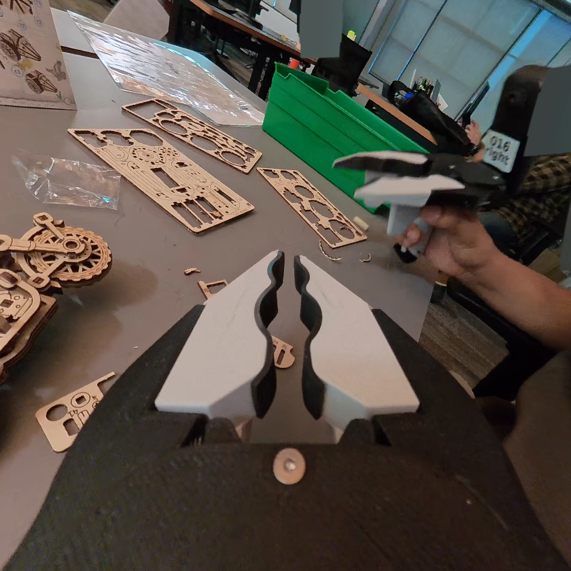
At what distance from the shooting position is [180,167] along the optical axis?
300 millimetres

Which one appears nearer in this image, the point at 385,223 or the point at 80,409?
the point at 80,409

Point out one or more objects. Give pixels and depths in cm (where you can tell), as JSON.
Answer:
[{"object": "green bin", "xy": [320, 133], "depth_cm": 44.5}, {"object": "clear plastic bag", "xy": [65, 182]}, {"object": "grey table", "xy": [152, 248], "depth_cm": 21.4}, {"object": "upright instruction sheet", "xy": [9, 28], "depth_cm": 23.6}, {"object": "part-built wooden motorcycle", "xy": [58, 248], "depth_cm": 13.8}]

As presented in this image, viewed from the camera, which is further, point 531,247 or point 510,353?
point 531,247

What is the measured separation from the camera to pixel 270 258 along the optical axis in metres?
0.125

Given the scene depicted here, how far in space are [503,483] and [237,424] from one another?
57 millimetres

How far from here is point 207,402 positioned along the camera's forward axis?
0.216ft

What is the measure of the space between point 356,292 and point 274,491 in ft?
0.845

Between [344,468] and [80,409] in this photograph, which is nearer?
[344,468]

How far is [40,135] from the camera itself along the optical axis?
243mm

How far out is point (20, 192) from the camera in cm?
19.8

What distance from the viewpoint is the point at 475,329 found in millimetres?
1904

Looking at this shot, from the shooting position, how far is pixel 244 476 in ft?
0.162

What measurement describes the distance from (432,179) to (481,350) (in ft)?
6.490

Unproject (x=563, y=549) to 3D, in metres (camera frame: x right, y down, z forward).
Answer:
(0.162, 0.153, 0.154)

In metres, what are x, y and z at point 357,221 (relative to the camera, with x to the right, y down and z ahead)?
(0.110, -0.097, 0.403)

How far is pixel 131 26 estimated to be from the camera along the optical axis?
199.7 centimetres

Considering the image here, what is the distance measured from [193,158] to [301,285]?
0.918ft
